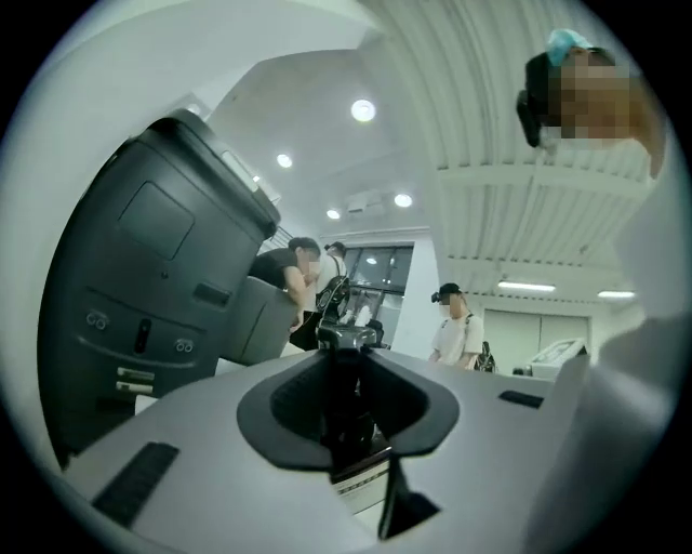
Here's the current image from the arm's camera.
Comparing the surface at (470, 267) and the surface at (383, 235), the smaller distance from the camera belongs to the surface at (470, 267).
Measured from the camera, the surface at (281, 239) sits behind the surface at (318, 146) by 1.95 m.
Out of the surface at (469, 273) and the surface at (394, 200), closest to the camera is the surface at (469, 273).
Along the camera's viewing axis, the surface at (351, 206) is 5.25 m out.
